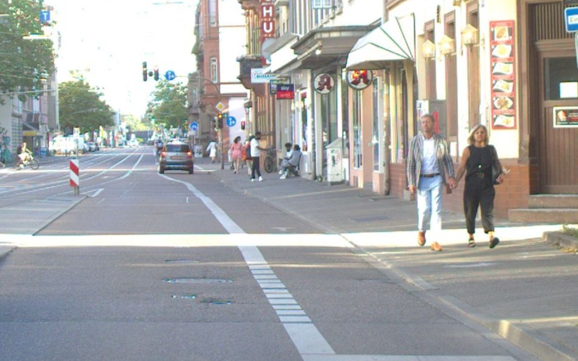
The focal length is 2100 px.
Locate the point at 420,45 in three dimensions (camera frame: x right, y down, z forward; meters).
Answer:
(2.60, -2.66, 41.68)

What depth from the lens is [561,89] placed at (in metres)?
31.9

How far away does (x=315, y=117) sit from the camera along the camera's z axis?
258 feet

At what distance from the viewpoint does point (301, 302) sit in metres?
19.0

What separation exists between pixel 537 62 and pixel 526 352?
58.1ft

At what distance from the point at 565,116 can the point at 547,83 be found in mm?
580

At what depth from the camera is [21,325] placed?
54.2ft

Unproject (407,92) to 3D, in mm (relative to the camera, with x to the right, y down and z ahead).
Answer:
(2599, -1905, 46201)

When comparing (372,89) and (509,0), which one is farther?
(372,89)

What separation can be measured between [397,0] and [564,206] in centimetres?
1802

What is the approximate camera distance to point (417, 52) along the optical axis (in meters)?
41.7

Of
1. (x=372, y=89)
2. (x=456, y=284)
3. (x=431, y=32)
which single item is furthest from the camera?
(x=372, y=89)

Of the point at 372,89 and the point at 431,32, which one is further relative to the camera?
the point at 372,89

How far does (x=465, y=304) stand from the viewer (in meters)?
19.2

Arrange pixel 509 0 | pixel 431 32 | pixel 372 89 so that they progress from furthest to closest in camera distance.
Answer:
pixel 372 89 > pixel 431 32 > pixel 509 0

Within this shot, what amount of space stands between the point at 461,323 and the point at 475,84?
66.6 feet

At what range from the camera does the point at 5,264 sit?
930 inches

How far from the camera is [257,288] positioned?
2061 cm

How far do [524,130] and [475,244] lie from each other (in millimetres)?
5543

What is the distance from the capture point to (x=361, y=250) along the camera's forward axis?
2653cm

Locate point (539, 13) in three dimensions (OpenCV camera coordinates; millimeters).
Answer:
(3780, -2504, 31935)

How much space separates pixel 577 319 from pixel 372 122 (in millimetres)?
39600
